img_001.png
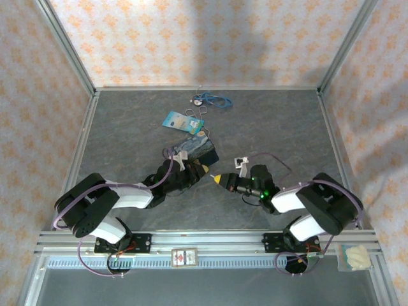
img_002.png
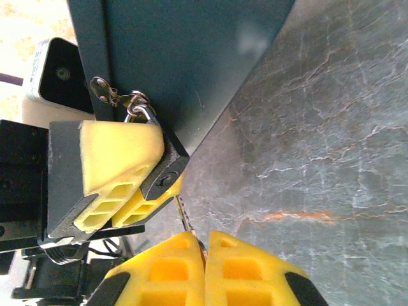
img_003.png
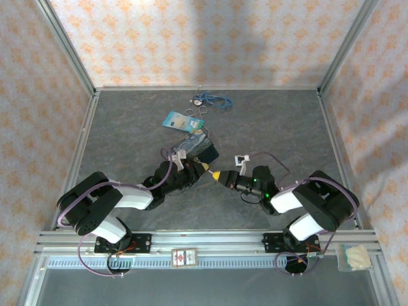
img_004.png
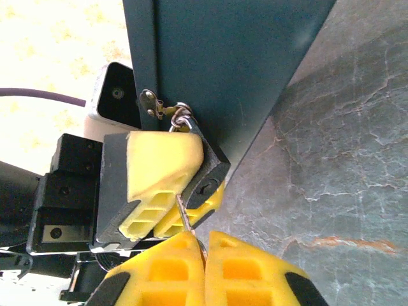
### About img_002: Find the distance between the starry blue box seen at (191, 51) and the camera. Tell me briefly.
I'd say 9.7 centimetres.

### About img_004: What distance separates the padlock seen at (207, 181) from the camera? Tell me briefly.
That's 11.2 centimetres.

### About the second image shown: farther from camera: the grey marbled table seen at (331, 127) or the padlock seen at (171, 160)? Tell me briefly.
The grey marbled table is more distant.

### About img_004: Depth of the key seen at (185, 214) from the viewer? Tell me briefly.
The depth is 11.1 centimetres.

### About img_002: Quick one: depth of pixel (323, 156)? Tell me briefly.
That's 14.0 centimetres.

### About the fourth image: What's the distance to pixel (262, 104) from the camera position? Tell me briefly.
Close to 10.5 centimetres.

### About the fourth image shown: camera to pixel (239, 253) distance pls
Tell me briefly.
Roughly 7.4 centimetres from the viewpoint.

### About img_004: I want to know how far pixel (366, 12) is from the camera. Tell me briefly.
Roughly 17.7 centimetres from the viewpoint.

